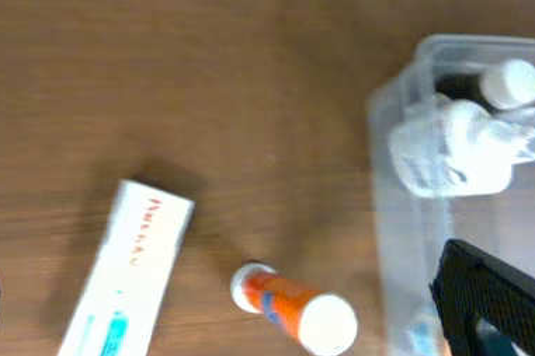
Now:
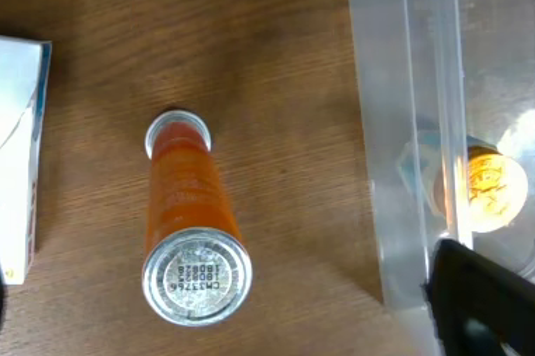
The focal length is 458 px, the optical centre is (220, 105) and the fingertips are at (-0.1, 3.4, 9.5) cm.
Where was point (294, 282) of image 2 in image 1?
out of view
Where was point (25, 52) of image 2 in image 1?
[180, 205]
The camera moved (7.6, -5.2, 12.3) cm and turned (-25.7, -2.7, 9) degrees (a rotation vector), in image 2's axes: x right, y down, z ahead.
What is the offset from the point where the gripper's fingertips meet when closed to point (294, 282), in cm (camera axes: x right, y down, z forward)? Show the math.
In image 1: out of view, so can't triangulate
Estimated depth ≈ 27.0 cm
Right of the camera = (x − centre x) × depth / focal length = (294 − 220) × 27.0 / 458 = 4.4 cm
Down from the camera = (y − centre y) × depth / focal length = (282 − 105) × 27.0 / 458 = 10.4 cm
Offset = (right, down, depth) − fingertips = (4.4, 10.4, 27.0) − (-0.1, 3.4, 9.5) = (4.5, 7.0, 17.5) cm
Between the fingers? no
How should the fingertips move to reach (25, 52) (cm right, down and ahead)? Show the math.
In image 1: (180, 205)
Lens distortion: small
With the camera's turn undone = (180, 205) rotated by (25.7, 2.7, -9) degrees = (202, 0)
Disparity in x = 202 − 25 = 177 px
Pixels from centre = 202 − 220 = -18 px
Depth = (focal length × move right − pixels from centre × move ahead) / disparity = (458 × 7.6 − (-18) × 12.3) / 177 = (3480.8 − (-221.4)) / 177 = 3702.2 / 177 = 20.9 cm
Right of the camera = (x − centre x) × depth / focal length = (25 − 220) × 20.9 / 458 = -8.9 cm
Down from the camera = (y − centre y) × depth / focal length = (52 − 105) × 20.9 / 458 = -2.4 cm
Offset = (right, down, depth) − fingertips = (-8.9, -2.4, 20.9) − (-0.1, 3.4, 9.5) = (-8.8, -5.8, 11.4) cm
Between the fingers? no
